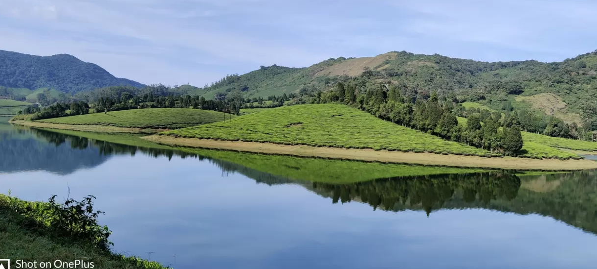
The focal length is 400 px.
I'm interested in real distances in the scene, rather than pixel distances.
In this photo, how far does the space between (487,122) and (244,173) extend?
48.0 meters

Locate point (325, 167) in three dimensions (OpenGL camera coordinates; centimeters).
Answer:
(419, -508, -6085)

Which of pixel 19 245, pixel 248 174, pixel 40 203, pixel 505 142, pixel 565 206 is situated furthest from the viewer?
pixel 505 142

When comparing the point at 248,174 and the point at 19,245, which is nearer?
the point at 19,245

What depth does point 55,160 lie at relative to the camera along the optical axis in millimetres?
57808

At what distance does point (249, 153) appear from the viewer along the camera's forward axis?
79009 mm

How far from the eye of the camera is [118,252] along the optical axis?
708 inches

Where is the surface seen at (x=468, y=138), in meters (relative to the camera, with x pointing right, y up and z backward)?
(32.41, -0.87, -76.01)

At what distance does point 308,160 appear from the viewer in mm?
69919

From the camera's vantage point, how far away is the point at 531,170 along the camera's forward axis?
66.6 meters

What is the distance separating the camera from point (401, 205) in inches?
1491

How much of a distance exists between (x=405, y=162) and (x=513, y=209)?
30456 mm

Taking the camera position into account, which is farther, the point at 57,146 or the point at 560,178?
the point at 57,146

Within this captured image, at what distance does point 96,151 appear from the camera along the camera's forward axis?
7148 cm

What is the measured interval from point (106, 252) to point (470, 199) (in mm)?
37444

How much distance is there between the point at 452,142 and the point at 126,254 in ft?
230

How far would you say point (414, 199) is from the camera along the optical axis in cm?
4035

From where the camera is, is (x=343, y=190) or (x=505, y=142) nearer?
(x=343, y=190)

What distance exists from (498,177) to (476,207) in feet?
71.5

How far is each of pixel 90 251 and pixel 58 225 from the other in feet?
6.57

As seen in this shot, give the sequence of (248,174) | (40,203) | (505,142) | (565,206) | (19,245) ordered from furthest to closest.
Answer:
(505,142) → (248,174) → (565,206) → (40,203) → (19,245)

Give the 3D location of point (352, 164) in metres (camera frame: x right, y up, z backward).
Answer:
(8.78, -4.88, -65.08)

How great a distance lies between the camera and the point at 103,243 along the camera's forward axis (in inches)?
598
